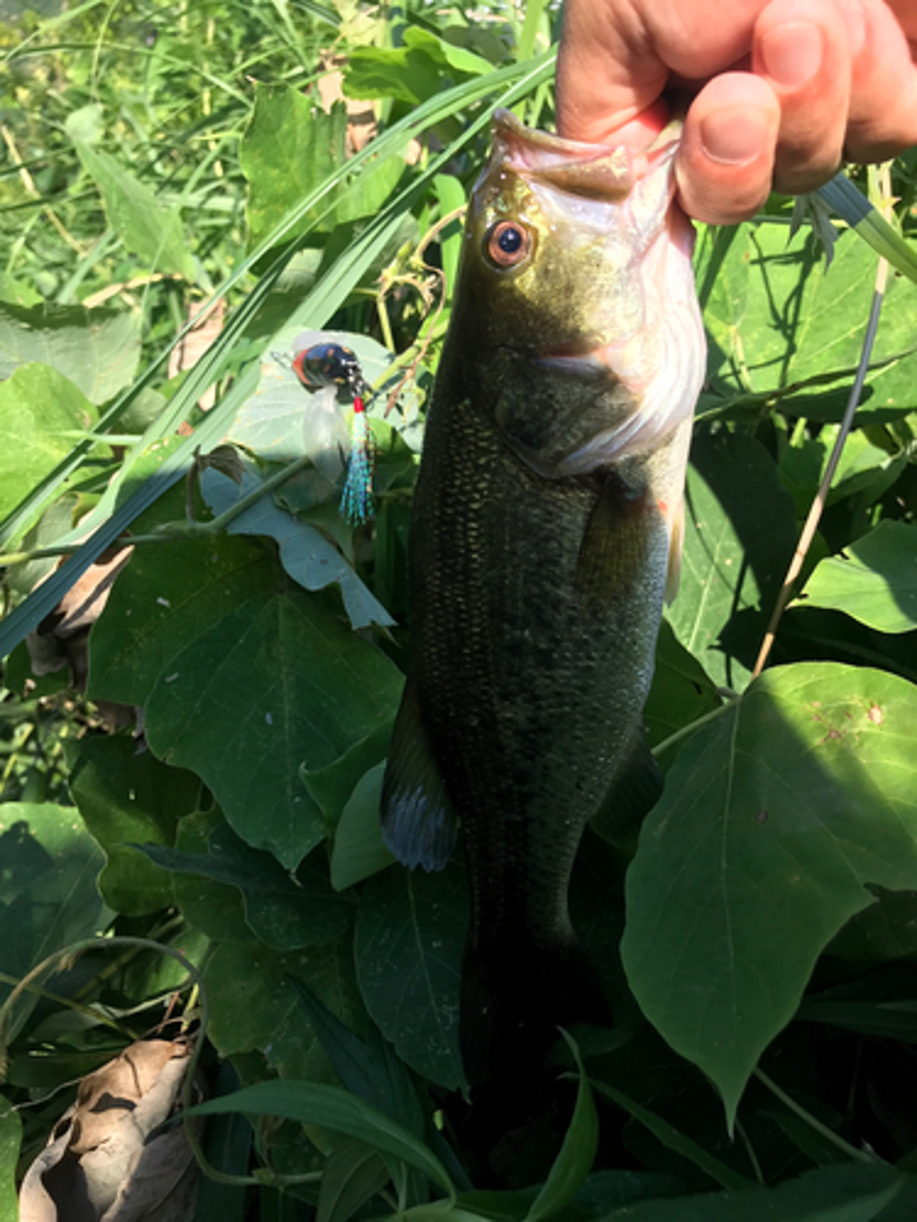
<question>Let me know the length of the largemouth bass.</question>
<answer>7.6 in.</answer>
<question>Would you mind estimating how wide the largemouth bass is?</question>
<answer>2.2 in.</answer>
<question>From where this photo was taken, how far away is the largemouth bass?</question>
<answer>10.7 in.</answer>
